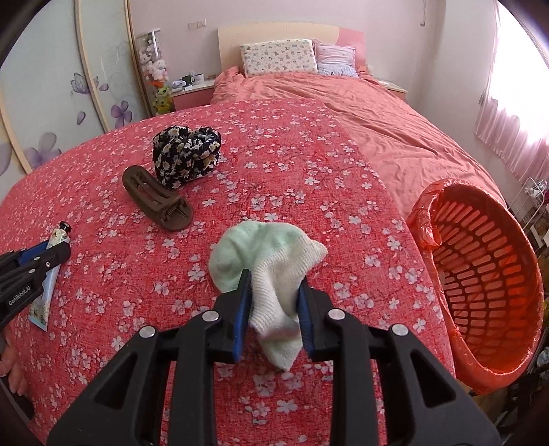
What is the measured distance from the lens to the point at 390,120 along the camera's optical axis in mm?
915

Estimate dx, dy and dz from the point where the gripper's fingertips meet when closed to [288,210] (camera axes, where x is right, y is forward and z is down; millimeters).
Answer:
(10, 36, -47)

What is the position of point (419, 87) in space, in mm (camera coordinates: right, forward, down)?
(1911, 1852, -1795)

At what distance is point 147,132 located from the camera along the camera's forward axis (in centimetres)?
28.4

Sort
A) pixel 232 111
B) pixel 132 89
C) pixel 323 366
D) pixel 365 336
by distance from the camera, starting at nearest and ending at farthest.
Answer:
pixel 365 336
pixel 323 366
pixel 232 111
pixel 132 89

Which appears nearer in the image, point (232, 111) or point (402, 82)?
point (232, 111)

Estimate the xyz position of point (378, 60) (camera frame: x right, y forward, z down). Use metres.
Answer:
(1.175, 1.633, -1.837)

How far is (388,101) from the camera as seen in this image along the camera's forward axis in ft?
3.827

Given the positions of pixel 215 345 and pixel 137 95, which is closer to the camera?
pixel 215 345

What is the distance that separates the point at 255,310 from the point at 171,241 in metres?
0.092

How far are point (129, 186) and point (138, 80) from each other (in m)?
2.190

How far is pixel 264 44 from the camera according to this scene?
1.347 m

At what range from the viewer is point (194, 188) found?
0.186 metres

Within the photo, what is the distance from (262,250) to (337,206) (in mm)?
85

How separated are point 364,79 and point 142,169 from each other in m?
2.067

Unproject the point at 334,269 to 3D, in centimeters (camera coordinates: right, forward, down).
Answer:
(3.9, 13.2, 3.0)

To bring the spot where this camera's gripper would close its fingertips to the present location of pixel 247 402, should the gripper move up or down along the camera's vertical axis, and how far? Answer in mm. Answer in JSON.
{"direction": "down", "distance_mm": 58}

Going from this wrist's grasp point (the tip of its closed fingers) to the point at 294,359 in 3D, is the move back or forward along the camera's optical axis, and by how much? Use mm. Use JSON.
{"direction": "back", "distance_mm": 34}

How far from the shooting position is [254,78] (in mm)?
1387

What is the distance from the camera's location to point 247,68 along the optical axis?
1.424 meters

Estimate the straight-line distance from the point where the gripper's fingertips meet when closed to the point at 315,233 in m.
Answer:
0.046

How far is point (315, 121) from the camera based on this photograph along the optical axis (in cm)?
27.5

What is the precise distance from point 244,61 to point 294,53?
1.452 ft

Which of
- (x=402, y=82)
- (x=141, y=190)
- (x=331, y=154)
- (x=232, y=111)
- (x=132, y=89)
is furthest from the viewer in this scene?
(x=402, y=82)

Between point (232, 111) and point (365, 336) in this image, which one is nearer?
point (365, 336)

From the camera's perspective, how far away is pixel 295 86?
4.076 feet

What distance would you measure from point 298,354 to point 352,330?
46 mm
